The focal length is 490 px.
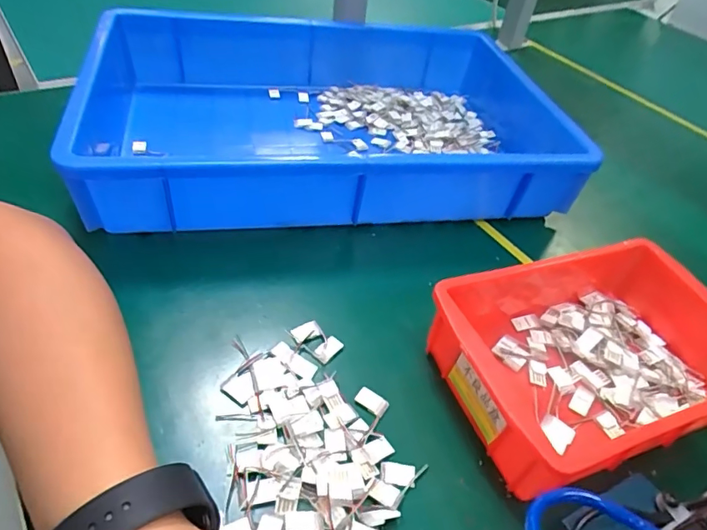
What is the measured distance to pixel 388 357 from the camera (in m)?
0.34

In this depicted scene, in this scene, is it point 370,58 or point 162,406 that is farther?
point 370,58

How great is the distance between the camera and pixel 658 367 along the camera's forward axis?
0.34 m

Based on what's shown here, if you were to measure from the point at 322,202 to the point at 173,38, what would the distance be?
24.3 cm

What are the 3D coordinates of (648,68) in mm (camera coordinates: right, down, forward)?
(550, -366, 927)

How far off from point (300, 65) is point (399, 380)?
1.257 feet

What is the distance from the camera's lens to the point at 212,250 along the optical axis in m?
0.39

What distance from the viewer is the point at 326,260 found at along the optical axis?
1.312 feet

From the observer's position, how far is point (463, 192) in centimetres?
41.3

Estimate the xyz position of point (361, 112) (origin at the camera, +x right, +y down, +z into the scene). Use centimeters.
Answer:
(0.9, -16.9, 54.7)

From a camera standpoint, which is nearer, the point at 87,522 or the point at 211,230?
the point at 87,522

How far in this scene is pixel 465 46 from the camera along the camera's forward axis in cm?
56.2

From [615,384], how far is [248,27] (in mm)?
456

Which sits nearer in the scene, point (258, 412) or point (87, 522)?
point (87, 522)

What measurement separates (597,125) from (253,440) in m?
0.55

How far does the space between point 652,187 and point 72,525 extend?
1.931ft

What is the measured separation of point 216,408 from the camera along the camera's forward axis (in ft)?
0.97

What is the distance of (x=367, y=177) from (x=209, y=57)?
238mm

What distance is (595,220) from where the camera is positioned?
49.2 cm

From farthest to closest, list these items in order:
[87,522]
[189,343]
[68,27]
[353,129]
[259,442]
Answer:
[68,27] > [353,129] > [189,343] > [259,442] > [87,522]

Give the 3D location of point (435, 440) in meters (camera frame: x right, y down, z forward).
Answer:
(0.051, 0.110, 0.304)

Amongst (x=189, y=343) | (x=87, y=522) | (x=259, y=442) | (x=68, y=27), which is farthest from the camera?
(x=68, y=27)

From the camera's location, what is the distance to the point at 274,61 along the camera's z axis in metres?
0.52
